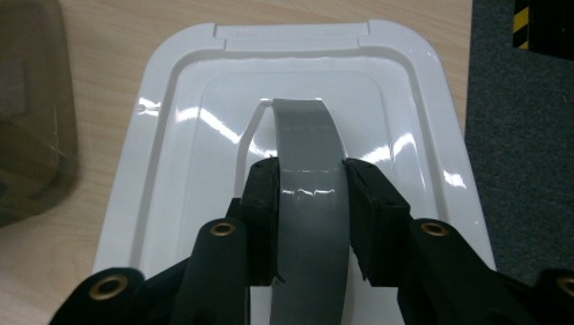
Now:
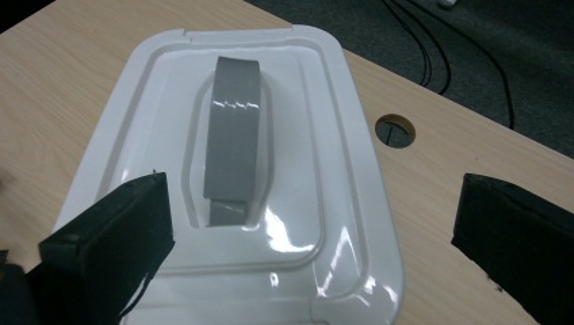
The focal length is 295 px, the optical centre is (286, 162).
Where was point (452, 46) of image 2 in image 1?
out of view
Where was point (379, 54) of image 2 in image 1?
out of view
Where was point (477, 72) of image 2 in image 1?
out of view
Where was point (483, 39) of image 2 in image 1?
out of view
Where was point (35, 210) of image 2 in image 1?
out of view
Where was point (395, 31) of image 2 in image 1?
out of view
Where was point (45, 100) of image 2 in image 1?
out of view
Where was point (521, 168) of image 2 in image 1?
out of view
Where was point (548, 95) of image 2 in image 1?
out of view
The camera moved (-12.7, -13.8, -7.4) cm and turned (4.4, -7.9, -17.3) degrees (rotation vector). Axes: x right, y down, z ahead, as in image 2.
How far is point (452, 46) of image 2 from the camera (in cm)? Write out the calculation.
Same point in image 1: out of view, so can't triangulate
Estimated depth ≈ 128.2 cm
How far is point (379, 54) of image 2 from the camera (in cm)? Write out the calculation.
Same point in image 1: out of view, so can't triangulate
Estimated depth ≈ 126.0 cm
